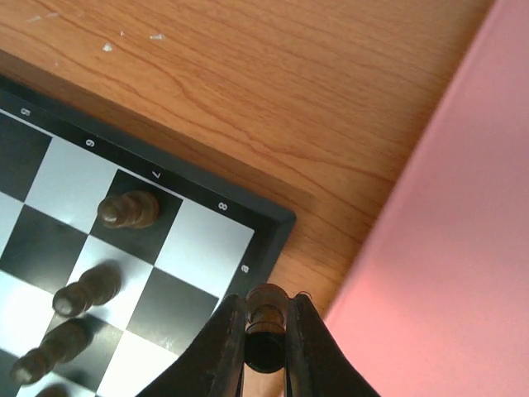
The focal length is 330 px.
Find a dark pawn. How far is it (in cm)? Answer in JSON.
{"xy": [97, 285], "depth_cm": 12.6}
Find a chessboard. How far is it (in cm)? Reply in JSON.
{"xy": [216, 240], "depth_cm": 13.8}
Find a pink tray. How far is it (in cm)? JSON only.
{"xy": [428, 316], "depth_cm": 15.0}
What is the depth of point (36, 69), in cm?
15.4
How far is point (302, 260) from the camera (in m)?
0.153
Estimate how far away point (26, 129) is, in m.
0.139
